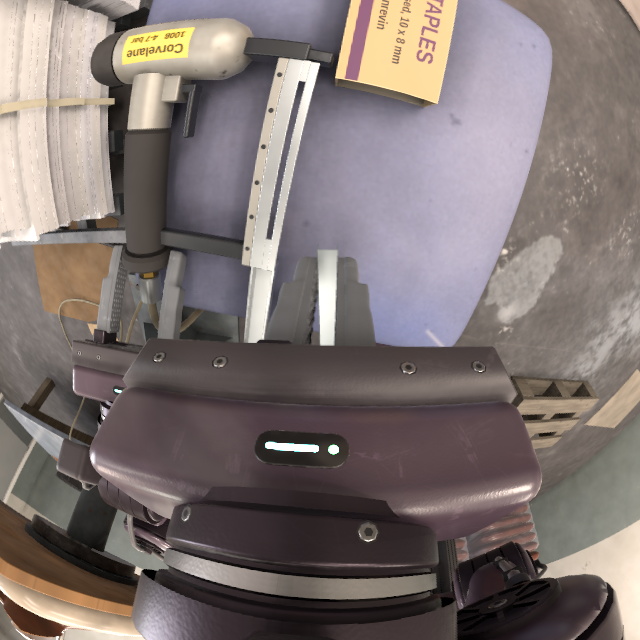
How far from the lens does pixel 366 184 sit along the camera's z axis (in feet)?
0.635

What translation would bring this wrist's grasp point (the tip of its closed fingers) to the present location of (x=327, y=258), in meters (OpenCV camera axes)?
(0.000, -0.006, -0.011)

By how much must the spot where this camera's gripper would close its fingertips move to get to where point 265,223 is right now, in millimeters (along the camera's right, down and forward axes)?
(-41, -37, 20)

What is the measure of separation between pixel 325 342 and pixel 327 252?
0.221ft

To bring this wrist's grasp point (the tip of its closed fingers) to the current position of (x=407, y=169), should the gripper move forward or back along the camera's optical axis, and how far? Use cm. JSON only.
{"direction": "forward", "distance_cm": 2.2}

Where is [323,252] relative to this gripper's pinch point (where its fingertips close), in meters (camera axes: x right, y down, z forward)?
(-0.003, -0.009, -0.013)

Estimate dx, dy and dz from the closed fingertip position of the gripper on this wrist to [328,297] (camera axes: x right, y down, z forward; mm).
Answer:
(1, 14, 6)

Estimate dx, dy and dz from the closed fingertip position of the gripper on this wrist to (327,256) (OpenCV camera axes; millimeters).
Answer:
(0, -7, -12)

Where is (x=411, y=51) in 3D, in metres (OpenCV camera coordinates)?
(0.055, -0.160, 0.111)

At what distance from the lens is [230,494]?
0.141 ft

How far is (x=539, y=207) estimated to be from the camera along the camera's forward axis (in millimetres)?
580

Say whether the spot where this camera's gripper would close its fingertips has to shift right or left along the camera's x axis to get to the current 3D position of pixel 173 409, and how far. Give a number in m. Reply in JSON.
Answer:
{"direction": "left", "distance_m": 0.040}

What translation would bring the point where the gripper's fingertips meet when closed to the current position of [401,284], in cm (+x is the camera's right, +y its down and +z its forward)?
(6.7, -0.4, 8.1)

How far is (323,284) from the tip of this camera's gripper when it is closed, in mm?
7

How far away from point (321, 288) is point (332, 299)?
1.0cm

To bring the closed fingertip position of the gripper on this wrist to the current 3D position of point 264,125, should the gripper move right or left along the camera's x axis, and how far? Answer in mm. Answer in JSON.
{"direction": "left", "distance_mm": 38}

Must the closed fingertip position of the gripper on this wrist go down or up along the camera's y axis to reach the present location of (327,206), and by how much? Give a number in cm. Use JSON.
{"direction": "up", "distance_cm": 5.9}

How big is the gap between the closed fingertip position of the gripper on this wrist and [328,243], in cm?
7.1

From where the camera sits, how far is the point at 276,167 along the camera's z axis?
0.159 meters
